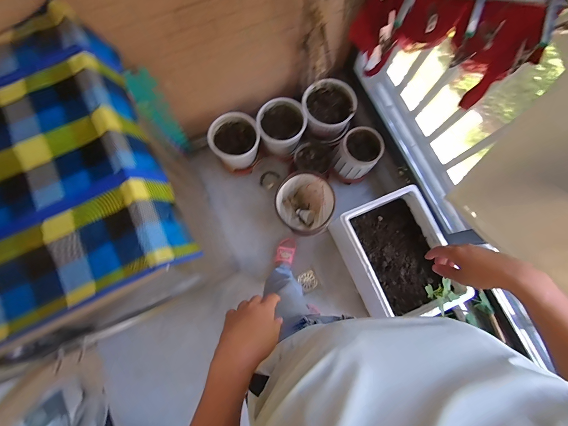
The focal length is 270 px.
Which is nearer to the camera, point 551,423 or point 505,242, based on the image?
point 551,423

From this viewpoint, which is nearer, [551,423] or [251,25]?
[551,423]

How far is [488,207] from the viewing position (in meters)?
0.516

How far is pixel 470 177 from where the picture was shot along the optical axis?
1.724 feet

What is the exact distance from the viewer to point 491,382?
0.669 ft

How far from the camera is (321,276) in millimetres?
1331

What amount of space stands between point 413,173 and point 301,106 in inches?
22.59

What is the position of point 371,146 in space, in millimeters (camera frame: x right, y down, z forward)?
(396, -299, 1218)

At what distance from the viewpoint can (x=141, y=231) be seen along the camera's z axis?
0.499 metres

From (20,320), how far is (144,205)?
272 millimetres

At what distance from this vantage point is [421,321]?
10.19 inches

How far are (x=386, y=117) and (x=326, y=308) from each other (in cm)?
95.0

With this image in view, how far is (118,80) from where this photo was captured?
0.636m

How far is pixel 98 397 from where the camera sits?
3.236 feet

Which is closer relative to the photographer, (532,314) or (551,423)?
(551,423)

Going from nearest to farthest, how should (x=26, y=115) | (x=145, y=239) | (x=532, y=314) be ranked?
(x=532, y=314) < (x=145, y=239) < (x=26, y=115)

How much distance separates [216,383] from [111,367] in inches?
49.82

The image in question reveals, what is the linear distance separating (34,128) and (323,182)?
34.71 inches

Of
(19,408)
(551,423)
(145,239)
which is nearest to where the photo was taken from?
(551,423)

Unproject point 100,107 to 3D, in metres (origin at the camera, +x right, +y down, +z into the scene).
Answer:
(-0.372, -0.214, 0.546)

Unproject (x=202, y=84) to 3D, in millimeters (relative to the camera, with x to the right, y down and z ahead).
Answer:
(-337, -531, 1115)

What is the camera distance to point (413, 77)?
1161 mm

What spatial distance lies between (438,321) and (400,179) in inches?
43.05
